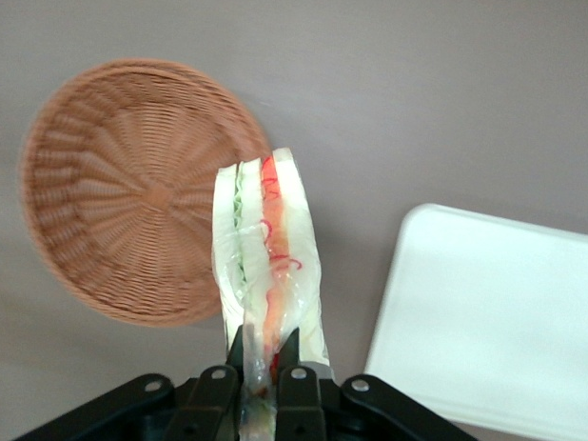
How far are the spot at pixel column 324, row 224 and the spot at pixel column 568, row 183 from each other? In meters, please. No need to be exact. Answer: 0.29 meters
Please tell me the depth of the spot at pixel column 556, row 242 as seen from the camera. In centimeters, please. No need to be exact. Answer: 44 centimeters
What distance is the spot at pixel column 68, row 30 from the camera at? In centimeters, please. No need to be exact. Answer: 43 centimeters
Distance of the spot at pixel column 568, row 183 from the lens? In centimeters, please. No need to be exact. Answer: 43 centimeters
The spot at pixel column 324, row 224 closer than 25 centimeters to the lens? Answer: No
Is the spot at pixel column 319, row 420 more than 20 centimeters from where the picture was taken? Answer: No
